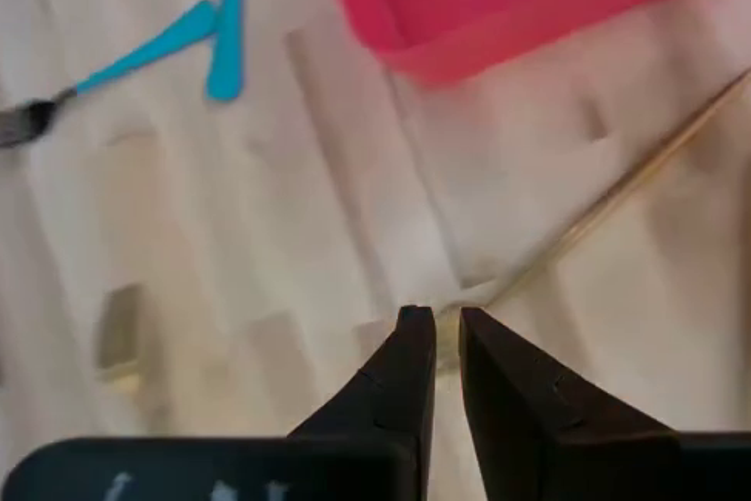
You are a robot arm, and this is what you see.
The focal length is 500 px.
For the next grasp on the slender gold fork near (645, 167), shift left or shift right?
right

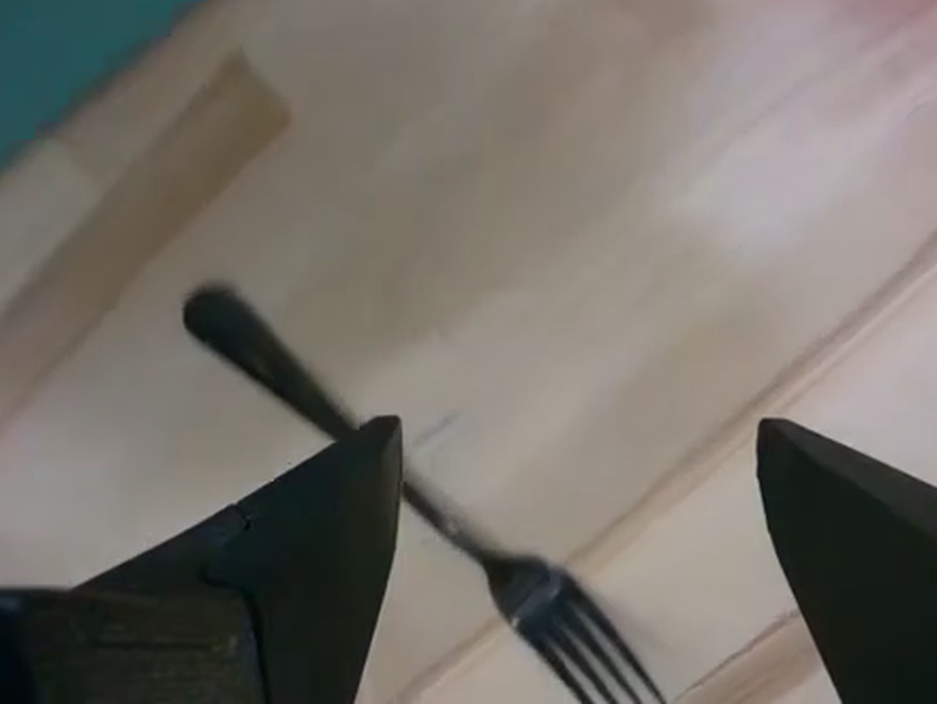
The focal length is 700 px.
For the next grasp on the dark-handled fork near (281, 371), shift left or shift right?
left

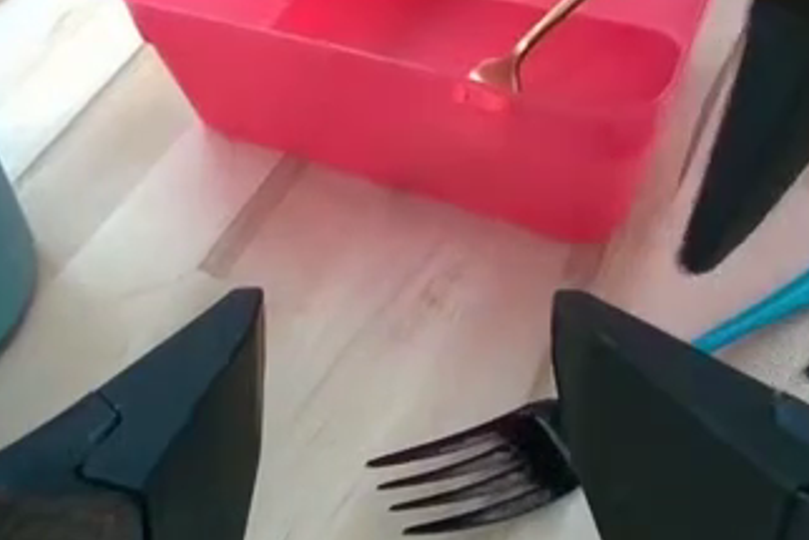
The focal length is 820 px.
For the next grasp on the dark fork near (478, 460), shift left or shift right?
right

